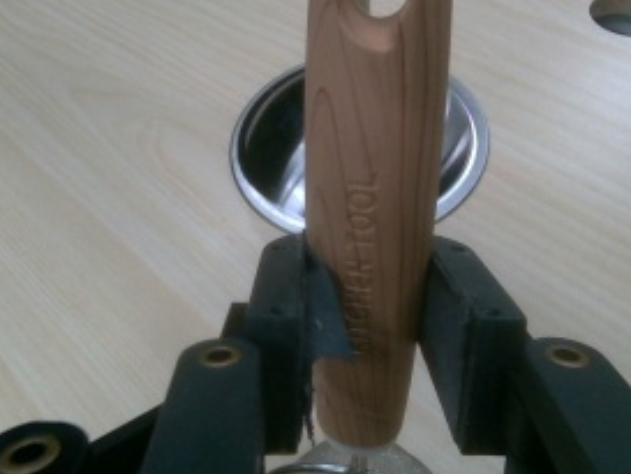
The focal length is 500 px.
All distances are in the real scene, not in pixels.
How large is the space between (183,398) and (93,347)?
0.21 meters

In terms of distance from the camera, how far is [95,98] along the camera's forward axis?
33.6 cm

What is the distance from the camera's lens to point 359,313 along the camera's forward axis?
92 millimetres

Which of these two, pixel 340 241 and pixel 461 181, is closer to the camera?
pixel 340 241

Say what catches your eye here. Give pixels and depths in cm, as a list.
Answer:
- wooden handle (380, 137): 8.0 cm

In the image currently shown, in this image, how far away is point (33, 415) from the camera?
230mm

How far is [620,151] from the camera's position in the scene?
10.43 inches

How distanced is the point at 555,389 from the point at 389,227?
36 millimetres

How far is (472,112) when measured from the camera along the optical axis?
285 mm

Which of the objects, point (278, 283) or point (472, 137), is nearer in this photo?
point (278, 283)

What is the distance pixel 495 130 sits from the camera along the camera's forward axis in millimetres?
282

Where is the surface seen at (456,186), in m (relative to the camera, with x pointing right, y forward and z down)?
(0.073, 0.261, -0.026)

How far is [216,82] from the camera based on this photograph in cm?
33.0

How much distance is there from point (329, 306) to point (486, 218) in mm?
187

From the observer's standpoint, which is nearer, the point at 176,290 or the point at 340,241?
the point at 340,241

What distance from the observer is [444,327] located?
0.09m

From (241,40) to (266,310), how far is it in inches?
12.38

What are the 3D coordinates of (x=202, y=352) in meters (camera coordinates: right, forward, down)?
(-0.016, 0.069, 0.016)
